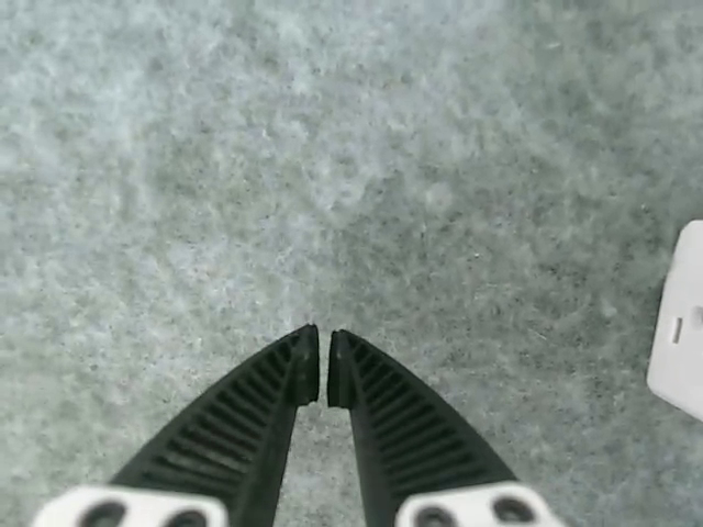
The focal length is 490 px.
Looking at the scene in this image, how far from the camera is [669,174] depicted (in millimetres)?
136

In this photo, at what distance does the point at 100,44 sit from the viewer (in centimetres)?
13.2

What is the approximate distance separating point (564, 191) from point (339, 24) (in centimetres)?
7.5

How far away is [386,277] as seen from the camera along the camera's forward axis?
140 mm

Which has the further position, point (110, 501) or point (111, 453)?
point (111, 453)

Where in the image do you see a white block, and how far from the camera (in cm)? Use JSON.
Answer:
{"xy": [681, 336], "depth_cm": 13.1}

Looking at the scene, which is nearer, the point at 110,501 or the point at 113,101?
the point at 110,501

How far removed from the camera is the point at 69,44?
0.132 meters

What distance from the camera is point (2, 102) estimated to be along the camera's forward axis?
134 millimetres

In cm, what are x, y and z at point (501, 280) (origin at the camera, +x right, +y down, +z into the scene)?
(3.9, 0.5, 14.0)

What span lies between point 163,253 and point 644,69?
140 mm

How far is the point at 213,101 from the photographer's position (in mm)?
134

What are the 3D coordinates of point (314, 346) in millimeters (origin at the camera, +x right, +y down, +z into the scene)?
(-12, 20, 119)

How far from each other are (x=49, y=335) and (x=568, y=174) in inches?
6.03

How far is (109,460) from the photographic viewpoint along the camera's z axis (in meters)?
0.148

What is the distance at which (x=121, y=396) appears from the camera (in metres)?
0.145
